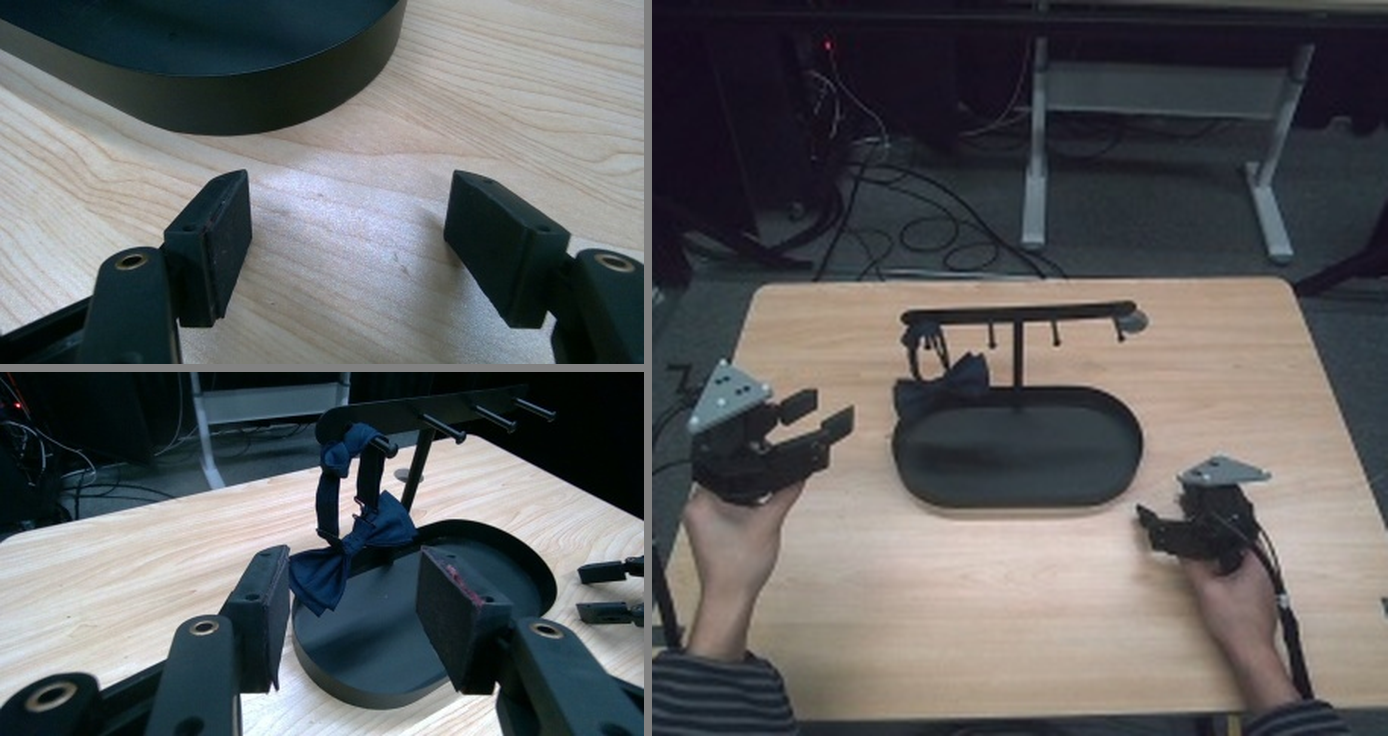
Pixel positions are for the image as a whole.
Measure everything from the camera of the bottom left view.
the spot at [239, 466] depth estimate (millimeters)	1730
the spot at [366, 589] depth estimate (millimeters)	356
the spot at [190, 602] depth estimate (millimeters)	332
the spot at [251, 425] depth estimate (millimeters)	2017
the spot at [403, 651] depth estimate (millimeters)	305
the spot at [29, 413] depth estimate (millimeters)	1465
